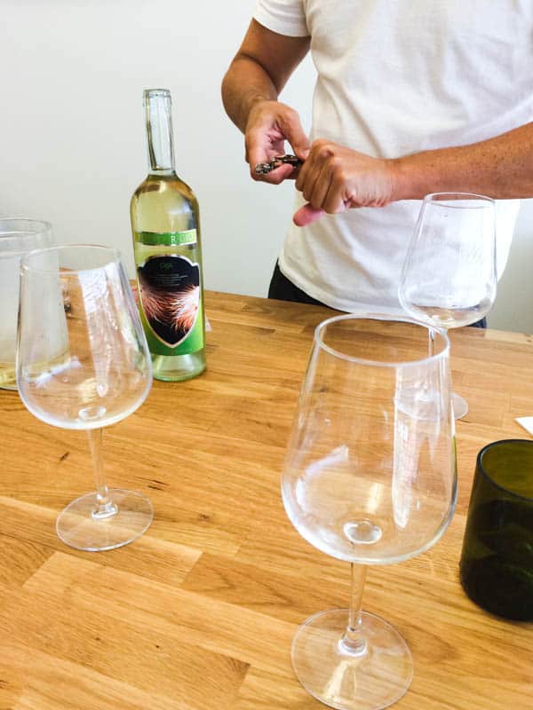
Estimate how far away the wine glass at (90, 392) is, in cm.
45.9
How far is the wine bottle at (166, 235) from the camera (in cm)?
66.6
